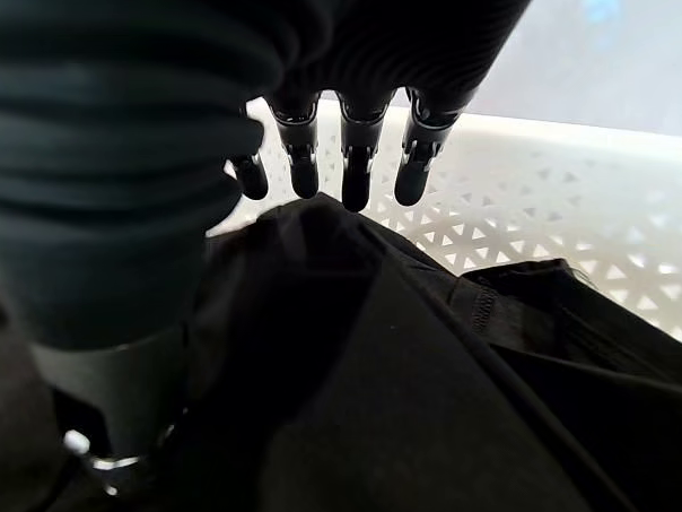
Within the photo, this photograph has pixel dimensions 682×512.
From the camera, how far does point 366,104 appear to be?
0.087m

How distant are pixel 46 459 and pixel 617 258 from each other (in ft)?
0.744

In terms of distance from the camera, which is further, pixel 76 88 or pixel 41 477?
pixel 41 477

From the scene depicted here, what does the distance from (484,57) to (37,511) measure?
128mm

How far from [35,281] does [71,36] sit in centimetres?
3.3

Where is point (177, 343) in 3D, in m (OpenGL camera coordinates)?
(-0.031, -0.017, -0.066)

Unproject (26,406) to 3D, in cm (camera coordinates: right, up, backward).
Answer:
(-7.9, -3.8, -8.4)

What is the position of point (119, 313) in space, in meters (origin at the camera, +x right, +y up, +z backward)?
(-0.035, -0.009, -0.055)

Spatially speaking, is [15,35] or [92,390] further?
[92,390]

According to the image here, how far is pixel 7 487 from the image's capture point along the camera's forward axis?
71 mm

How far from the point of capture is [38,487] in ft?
0.232

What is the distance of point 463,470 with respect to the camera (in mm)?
68

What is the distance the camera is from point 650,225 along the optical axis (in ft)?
0.548

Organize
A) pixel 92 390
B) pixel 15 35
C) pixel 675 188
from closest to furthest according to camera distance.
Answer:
pixel 15 35, pixel 92 390, pixel 675 188

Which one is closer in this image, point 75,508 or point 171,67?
point 171,67

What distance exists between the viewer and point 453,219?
21.4cm

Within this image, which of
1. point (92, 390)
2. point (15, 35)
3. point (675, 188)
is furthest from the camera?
point (675, 188)

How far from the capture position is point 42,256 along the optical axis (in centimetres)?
4.8

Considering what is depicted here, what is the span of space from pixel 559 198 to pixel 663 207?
0.133 feet

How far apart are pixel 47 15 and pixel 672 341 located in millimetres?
167

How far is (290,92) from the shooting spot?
0.081 meters

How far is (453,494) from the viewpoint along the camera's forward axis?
6.4cm
